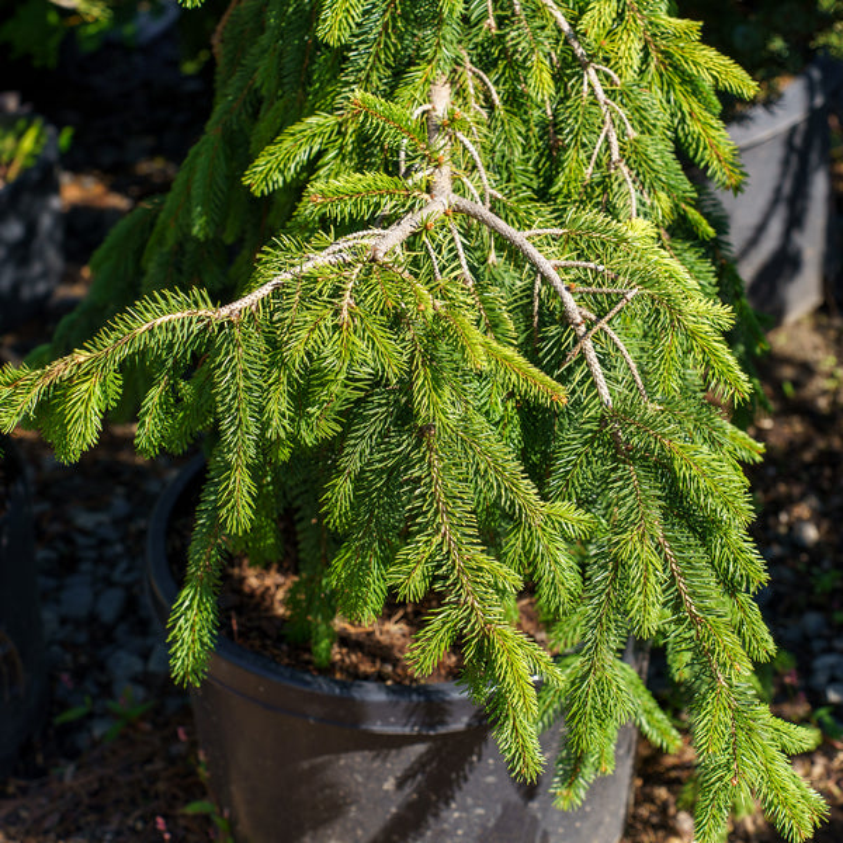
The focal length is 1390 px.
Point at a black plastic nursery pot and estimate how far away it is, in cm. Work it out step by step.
Location: (367, 750)
Endpoints: (156, 611), (616, 839)
Size in pixels = sqrt((616 - 156)**2 + (839 - 611)**2) = 513 px
True size ~ 40.1 cm
Depth = focal length * true size / size in pixels = 1390 * 40.1 / 513 = 108.7 cm
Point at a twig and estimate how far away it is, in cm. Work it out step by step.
Location: (550, 277)
Endpoints: (454, 195), (611, 403)
Size in pixels = sqrt((611 - 454)**2 + (403 - 195)**2) = 261 px
True size ~ 16.1 cm
Depth = focal length * true size / size in pixels = 1390 * 16.1 / 261 = 85.7 cm
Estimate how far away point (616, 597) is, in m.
0.854
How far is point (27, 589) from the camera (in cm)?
131.4
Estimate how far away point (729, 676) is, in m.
0.839
